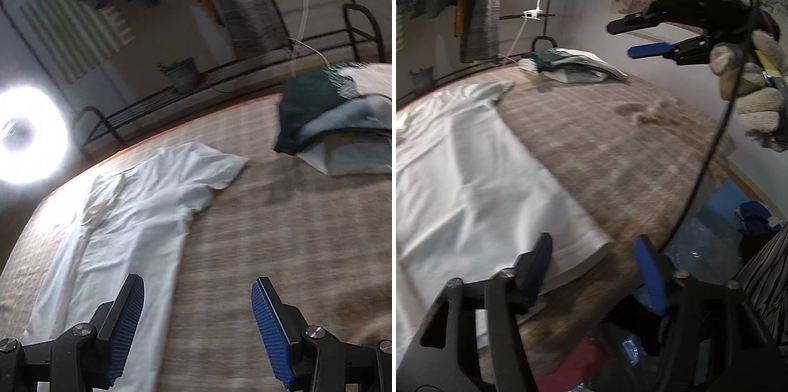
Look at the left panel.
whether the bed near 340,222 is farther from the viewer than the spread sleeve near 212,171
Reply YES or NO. NO.
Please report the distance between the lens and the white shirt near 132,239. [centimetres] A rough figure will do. 37 centimetres.
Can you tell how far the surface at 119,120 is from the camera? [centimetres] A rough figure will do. 138 centimetres.
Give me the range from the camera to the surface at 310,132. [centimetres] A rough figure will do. 30 centimetres.
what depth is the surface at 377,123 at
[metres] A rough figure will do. 0.26 metres.
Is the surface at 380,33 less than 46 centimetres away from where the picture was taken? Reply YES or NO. NO.
